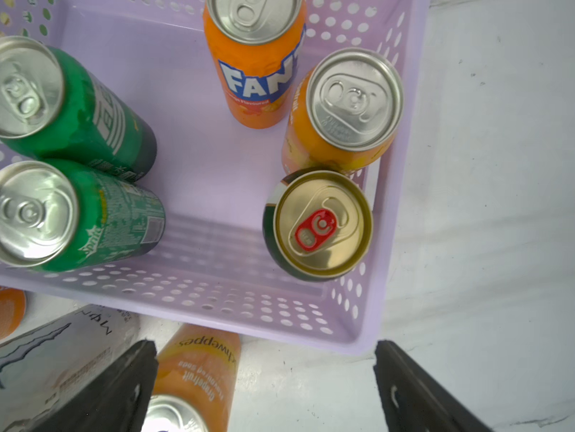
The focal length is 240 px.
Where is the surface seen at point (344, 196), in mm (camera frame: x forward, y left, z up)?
(137, -31, 10)

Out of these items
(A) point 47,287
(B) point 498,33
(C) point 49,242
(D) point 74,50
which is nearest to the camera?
(C) point 49,242

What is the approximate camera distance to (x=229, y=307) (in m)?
0.181

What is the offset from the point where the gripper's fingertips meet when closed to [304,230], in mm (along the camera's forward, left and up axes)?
(38, -17, 43)

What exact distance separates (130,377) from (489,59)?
38.8 centimetres

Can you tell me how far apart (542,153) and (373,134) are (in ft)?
0.847

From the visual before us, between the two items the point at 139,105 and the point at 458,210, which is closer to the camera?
the point at 139,105

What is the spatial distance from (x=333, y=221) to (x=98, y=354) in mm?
198

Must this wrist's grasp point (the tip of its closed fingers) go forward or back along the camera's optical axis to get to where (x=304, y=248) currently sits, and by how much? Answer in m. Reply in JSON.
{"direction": "forward", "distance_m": 0.037}

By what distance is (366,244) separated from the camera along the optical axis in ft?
0.445

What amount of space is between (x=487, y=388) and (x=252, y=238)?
0.276 m

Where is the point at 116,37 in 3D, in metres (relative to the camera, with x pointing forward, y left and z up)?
(0.236, 0.179, 0.173)

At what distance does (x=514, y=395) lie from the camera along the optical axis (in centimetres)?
26.5

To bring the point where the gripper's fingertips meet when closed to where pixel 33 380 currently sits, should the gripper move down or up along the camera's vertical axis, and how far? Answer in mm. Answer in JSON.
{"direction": "down", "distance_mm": 35}

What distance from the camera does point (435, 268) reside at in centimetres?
26.2

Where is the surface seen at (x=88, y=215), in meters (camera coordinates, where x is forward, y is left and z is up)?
(0.127, 0.113, 0.000)

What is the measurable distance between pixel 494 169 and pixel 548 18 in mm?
164

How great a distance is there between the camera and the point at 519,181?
0.274 m

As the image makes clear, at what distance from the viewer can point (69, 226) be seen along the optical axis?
12.2 centimetres

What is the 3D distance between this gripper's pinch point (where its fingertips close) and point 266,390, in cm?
18.5

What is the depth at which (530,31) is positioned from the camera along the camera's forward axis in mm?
281

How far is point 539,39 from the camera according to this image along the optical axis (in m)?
0.282

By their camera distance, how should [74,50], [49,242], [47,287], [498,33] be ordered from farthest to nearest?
[498,33]
[74,50]
[47,287]
[49,242]

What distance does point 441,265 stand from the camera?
0.263 m

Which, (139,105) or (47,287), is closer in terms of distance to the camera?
(47,287)

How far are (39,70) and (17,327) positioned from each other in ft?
0.804

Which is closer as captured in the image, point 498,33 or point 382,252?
point 382,252
